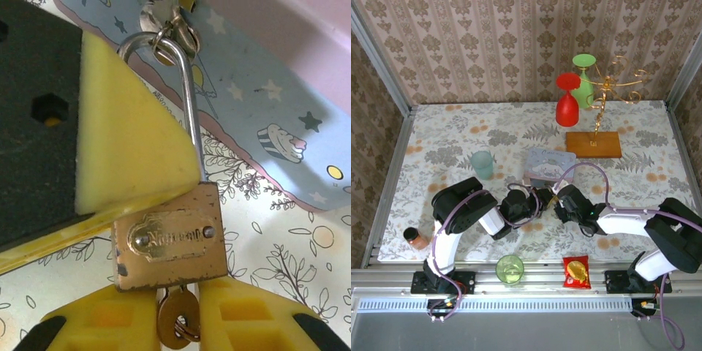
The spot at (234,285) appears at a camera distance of 8 centimeters.
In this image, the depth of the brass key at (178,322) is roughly 7 centimeters.
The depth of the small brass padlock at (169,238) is 7 centimeters.
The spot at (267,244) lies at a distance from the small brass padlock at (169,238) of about 6 centimeters.
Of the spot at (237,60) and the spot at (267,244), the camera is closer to the spot at (237,60).
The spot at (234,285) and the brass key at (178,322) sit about 2 centimeters from each other.
